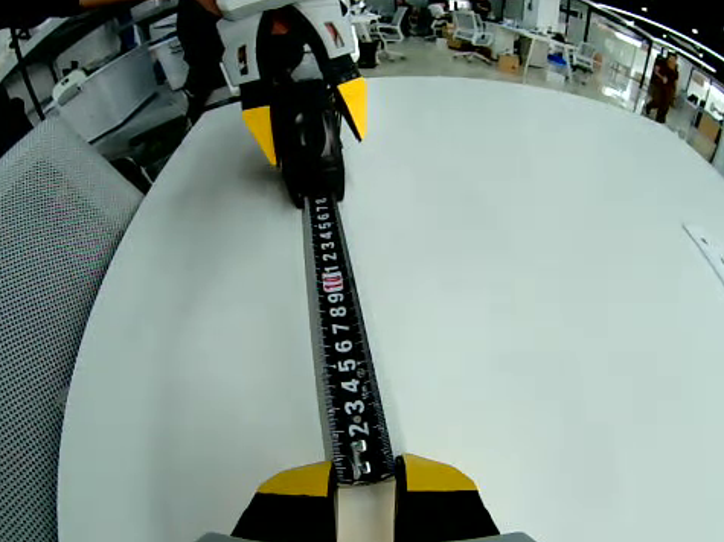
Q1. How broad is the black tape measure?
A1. ~2.2 centimetres

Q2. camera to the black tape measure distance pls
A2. ~10.8 centimetres

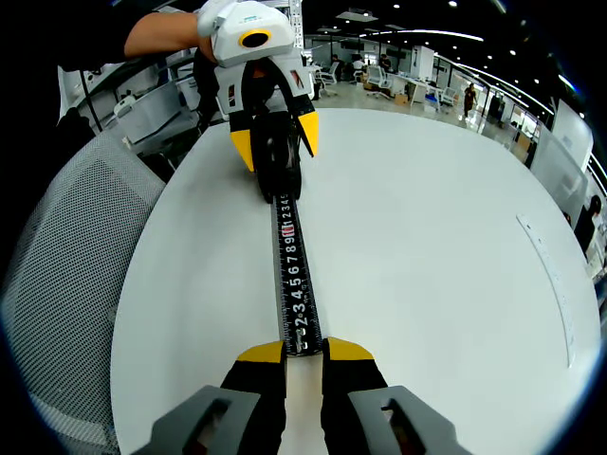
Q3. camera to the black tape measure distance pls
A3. ~10.9 centimetres

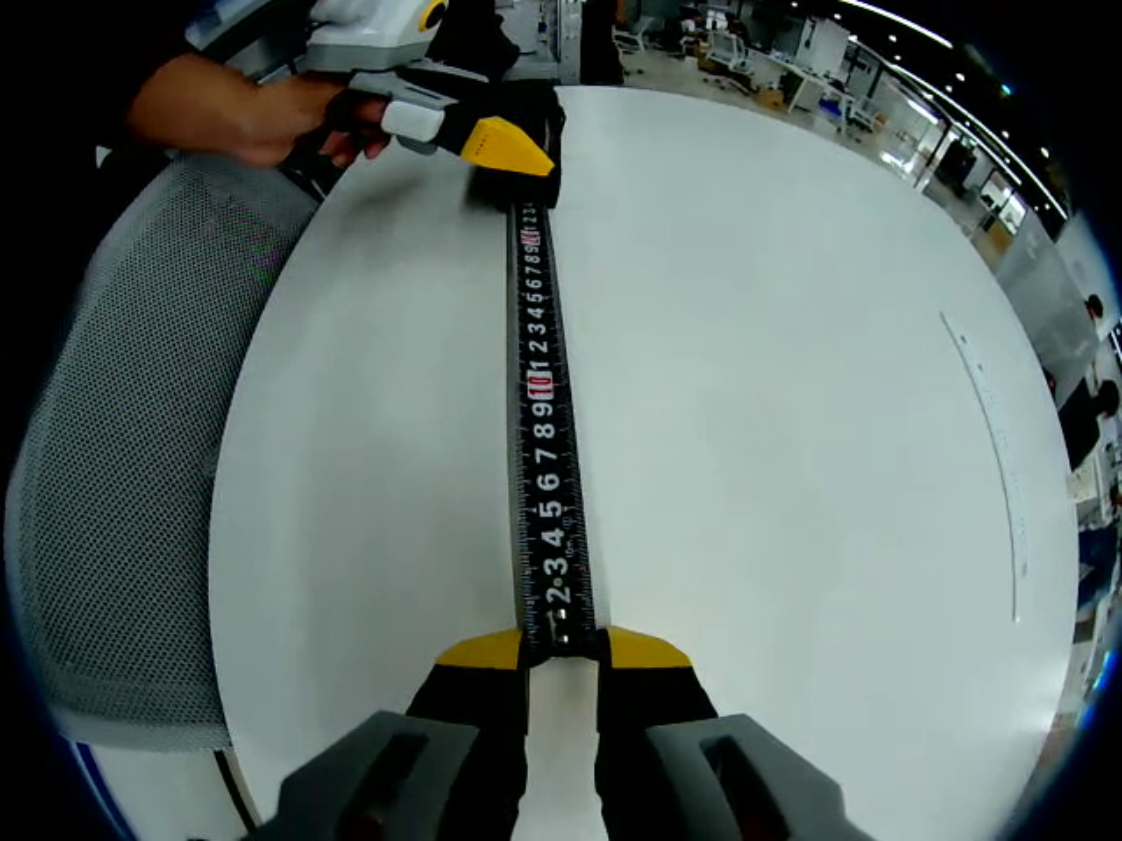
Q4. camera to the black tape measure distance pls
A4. ~10.2 centimetres

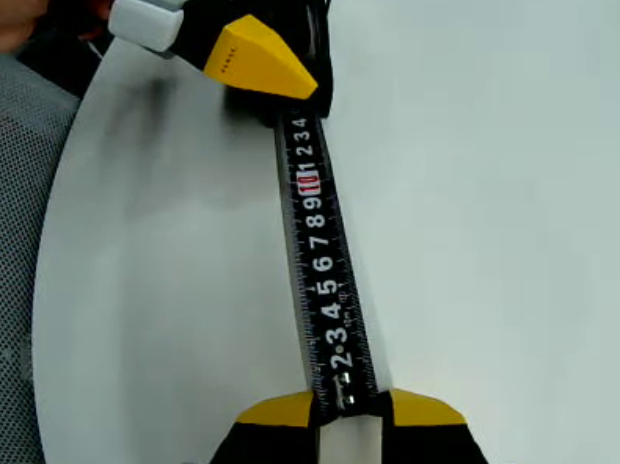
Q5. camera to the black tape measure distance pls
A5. ~11.2 centimetres

